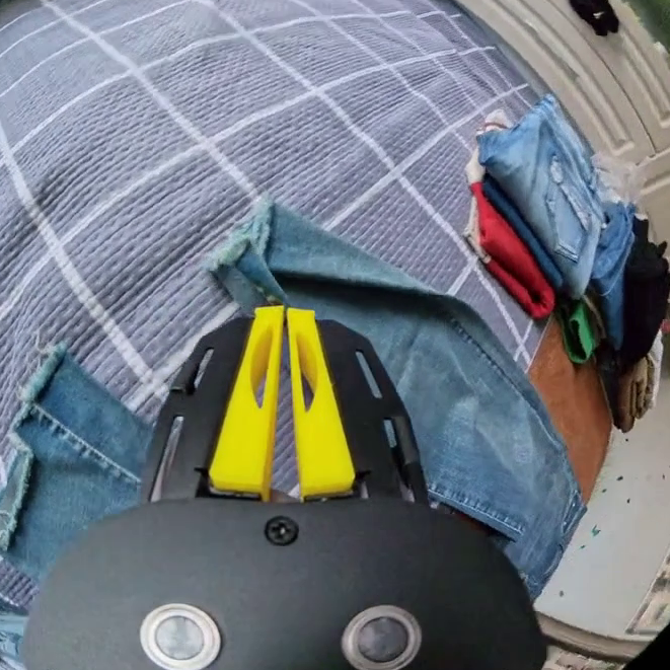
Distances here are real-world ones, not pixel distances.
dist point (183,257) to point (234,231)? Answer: 61 mm.
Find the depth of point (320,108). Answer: 336 mm.
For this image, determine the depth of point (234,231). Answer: 273 mm.
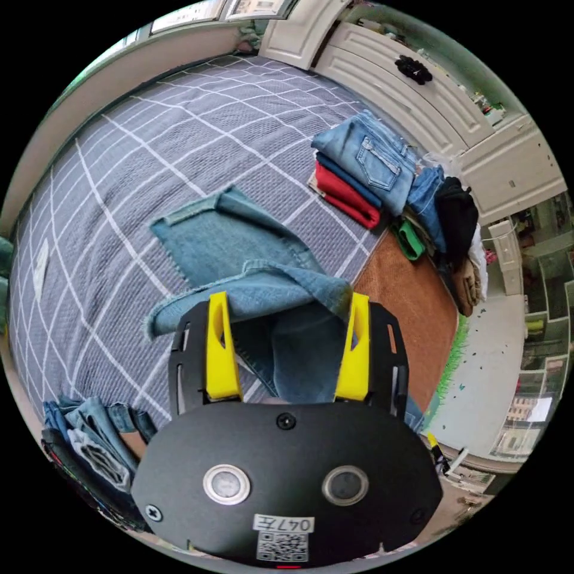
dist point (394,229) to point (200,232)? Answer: 566 mm.
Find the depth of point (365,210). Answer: 419 mm.
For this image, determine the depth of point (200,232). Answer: 315 mm.
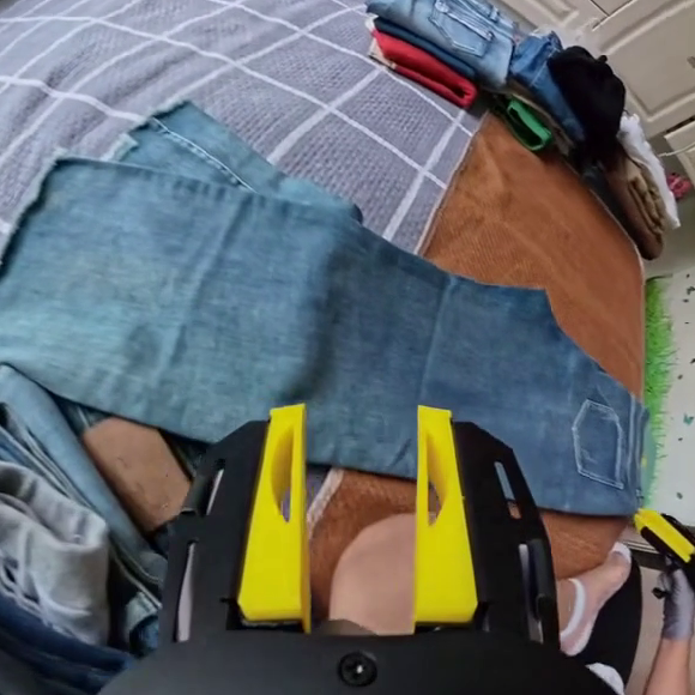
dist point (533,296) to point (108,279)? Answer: 583 mm.
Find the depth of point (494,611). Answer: 50 mm.
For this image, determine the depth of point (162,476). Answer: 238 mm.
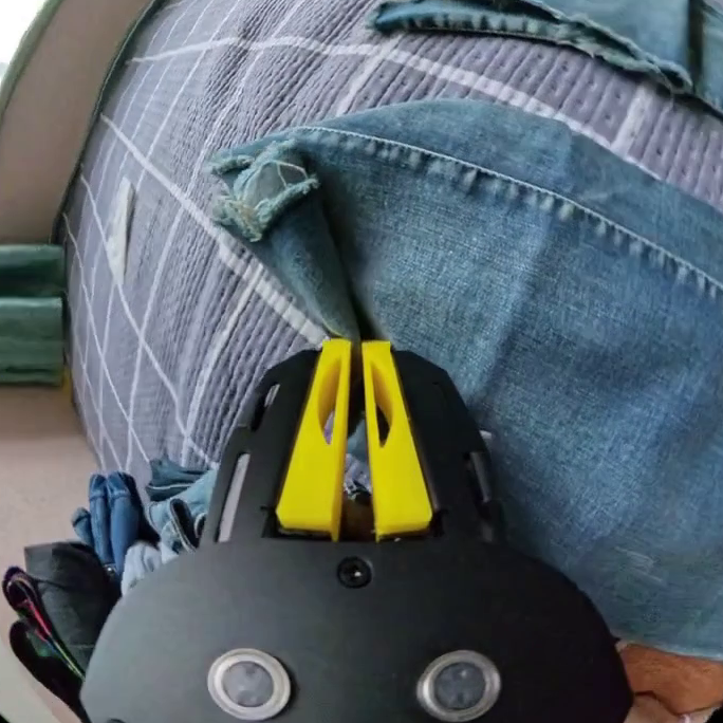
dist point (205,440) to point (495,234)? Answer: 322 mm.
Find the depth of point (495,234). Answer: 140 mm.
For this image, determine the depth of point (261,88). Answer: 200 mm.
